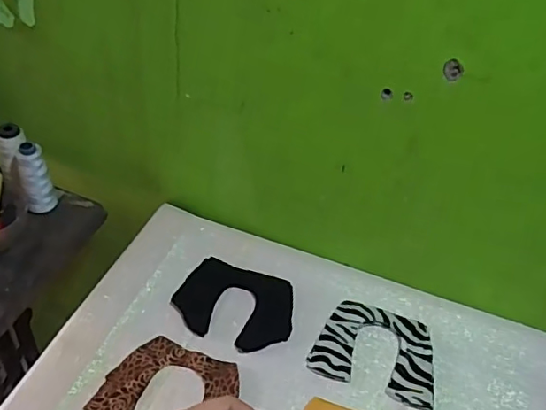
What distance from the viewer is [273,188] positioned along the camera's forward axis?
2.578 feet

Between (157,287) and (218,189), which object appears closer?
(157,287)

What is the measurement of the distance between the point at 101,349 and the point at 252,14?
0.438m

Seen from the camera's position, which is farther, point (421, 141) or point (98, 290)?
point (98, 290)

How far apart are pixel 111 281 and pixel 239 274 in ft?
0.575

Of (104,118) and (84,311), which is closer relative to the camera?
(84,311)

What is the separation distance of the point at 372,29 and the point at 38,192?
539mm

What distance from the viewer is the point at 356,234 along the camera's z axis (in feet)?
2.580

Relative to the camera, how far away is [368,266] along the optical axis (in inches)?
32.13

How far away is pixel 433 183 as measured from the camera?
68.7cm

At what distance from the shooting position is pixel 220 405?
374 mm

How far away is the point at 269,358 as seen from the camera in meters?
0.689

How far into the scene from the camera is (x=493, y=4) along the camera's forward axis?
0.546 metres

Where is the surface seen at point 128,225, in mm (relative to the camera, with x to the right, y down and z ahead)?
(-251, 36, 954)

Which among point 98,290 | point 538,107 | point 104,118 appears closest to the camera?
point 538,107

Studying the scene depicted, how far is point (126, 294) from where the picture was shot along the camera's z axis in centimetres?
72.9

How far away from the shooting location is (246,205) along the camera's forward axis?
0.825 m

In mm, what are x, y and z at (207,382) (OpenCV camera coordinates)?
(-79, 213, 655)

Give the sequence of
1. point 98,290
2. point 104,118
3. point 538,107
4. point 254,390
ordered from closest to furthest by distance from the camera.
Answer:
1. point 538,107
2. point 254,390
3. point 98,290
4. point 104,118

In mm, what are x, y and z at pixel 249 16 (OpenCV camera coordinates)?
(-26, -216, 632)

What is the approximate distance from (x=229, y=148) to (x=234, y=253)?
6.16 inches

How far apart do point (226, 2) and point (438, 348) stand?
0.511 m

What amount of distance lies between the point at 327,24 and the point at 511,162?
0.870 ft
